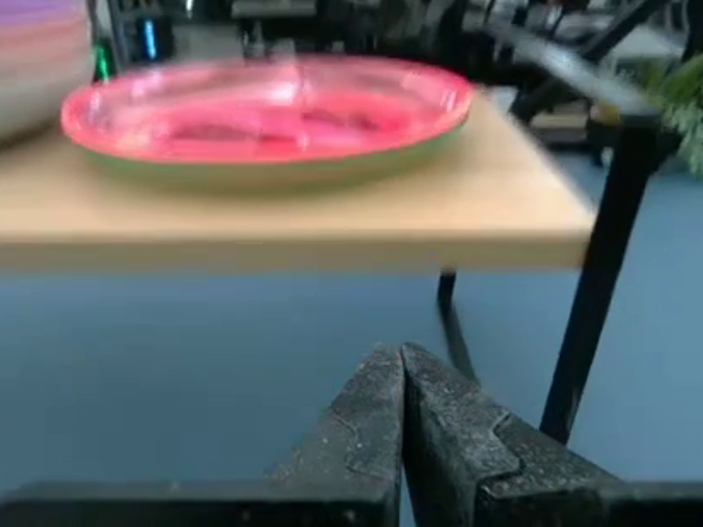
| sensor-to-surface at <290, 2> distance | 1.00 m |
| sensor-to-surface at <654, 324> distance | 0.35 m |
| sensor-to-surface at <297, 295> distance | 0.39 m |
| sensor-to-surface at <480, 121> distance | 0.25 m |
